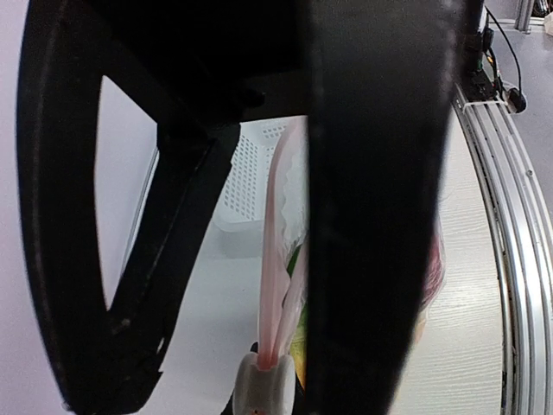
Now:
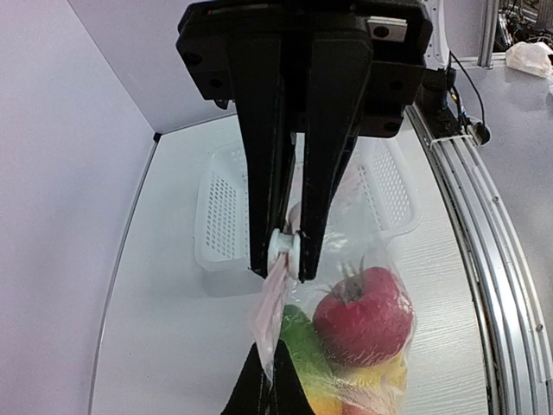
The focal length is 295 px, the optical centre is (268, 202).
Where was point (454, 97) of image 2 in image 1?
[490, 59]
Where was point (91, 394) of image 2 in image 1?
hidden
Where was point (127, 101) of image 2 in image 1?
hidden
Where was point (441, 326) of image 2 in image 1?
[464, 303]
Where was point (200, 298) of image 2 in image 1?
[217, 259]
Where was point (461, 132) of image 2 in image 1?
[496, 98]
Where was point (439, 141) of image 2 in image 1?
[472, 104]
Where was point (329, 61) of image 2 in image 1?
moved
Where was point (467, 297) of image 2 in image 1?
[493, 275]
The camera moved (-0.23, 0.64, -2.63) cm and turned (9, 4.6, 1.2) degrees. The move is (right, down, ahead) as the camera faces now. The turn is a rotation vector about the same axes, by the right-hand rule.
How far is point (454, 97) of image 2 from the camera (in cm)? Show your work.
Match in image 1: (490, 59)
Lens distortion: too large to triangulate
Estimated depth: about 55.4 cm
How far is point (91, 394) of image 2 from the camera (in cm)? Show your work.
Match in image 1: hidden, so can't triangulate
Estimated depth: about 45.1 cm
